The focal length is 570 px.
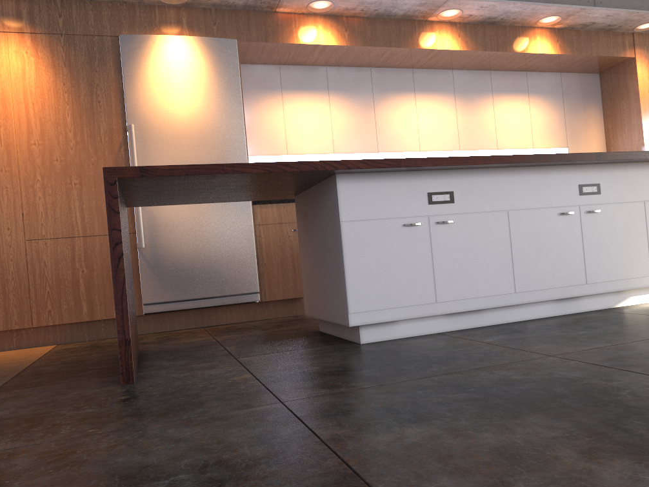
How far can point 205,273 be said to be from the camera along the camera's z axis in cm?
478

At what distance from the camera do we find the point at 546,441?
1.29 meters

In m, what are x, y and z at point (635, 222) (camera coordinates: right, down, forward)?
(1.98, -0.14, 3.56)

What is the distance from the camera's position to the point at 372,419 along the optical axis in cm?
161

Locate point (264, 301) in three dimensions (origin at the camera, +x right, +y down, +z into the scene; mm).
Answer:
(-523, 511, 5037)

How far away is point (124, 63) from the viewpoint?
4.72 meters

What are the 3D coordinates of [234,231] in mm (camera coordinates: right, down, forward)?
(-762, -103, 4885)

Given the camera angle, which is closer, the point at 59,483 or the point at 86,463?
the point at 59,483

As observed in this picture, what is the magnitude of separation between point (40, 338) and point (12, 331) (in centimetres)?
20

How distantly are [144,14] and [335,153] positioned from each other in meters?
2.12

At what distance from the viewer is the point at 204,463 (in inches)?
54.4

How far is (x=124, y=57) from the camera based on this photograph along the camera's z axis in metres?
4.73

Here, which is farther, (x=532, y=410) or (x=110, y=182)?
(x=110, y=182)

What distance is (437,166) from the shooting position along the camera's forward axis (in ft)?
9.97

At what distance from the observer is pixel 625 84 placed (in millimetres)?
6501

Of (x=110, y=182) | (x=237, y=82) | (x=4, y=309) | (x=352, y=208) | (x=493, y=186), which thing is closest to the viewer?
(x=110, y=182)

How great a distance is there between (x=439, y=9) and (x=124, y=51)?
2837mm

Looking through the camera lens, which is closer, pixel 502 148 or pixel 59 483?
pixel 59 483

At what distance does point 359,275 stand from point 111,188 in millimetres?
1274

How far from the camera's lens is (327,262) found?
326cm

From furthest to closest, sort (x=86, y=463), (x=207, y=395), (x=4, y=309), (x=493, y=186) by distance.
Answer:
1. (x=4, y=309)
2. (x=493, y=186)
3. (x=207, y=395)
4. (x=86, y=463)

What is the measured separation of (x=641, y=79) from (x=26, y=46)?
243 inches

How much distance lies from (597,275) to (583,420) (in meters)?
2.30
